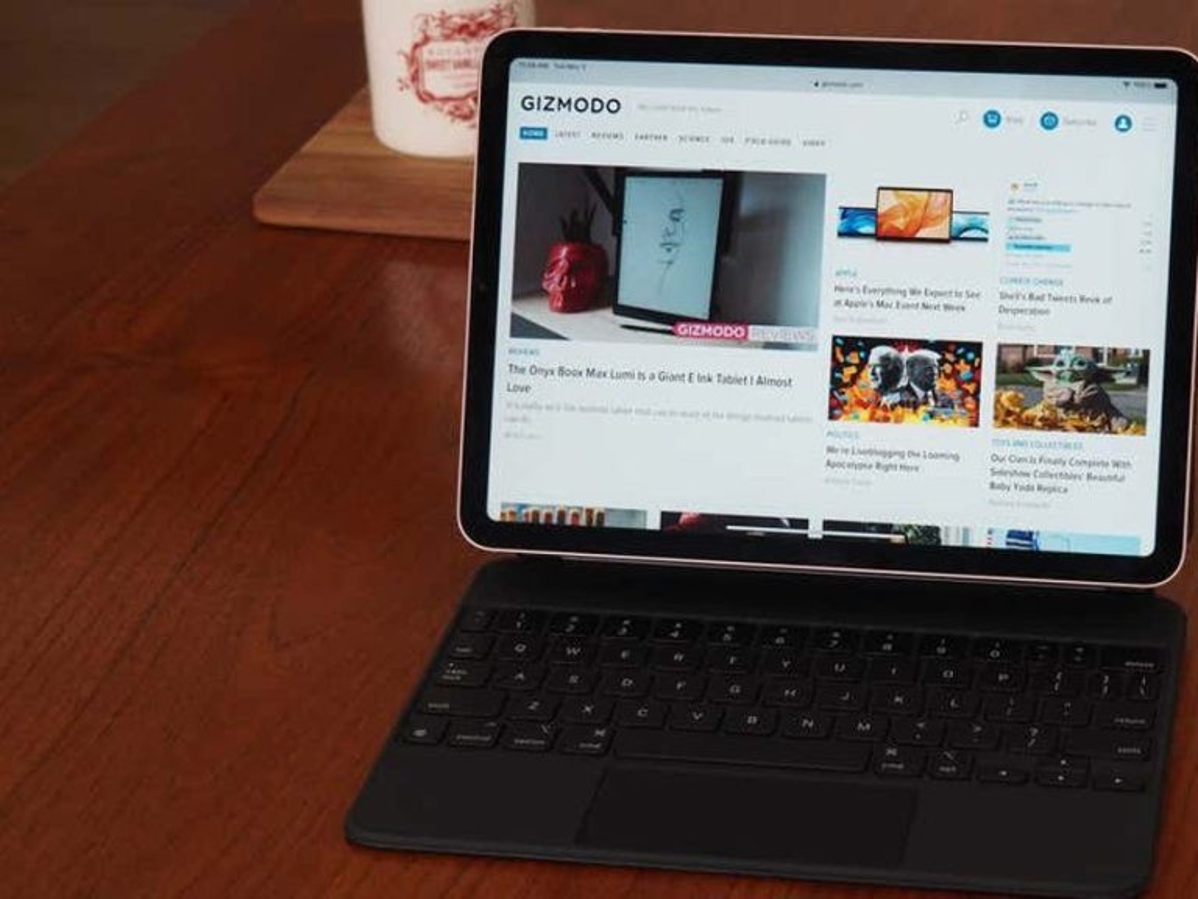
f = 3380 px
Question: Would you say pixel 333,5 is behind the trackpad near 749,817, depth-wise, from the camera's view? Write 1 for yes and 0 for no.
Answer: 1

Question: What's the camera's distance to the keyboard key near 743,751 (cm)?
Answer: 107.8 cm.

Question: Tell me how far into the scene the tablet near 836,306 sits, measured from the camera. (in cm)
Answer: 115.2 cm.

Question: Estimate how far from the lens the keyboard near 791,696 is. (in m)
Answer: 1.100 m.

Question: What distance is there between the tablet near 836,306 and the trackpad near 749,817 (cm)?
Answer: 19.3 cm.

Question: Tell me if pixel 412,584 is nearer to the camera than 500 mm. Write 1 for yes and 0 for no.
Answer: 0

